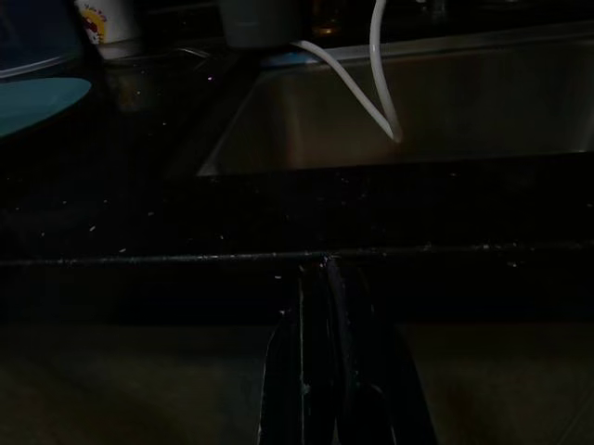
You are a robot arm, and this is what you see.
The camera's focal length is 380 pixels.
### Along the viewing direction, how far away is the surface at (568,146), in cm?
Somewhere near 50.7 cm.

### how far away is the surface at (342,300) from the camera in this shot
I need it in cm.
Close to 8.3 cm.

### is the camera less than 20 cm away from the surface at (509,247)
yep

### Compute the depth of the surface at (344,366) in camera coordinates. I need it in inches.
The camera is 2.7 in from the surface at (344,366).

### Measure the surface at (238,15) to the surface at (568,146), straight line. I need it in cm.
roughly 47.4 cm

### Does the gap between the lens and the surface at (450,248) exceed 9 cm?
yep

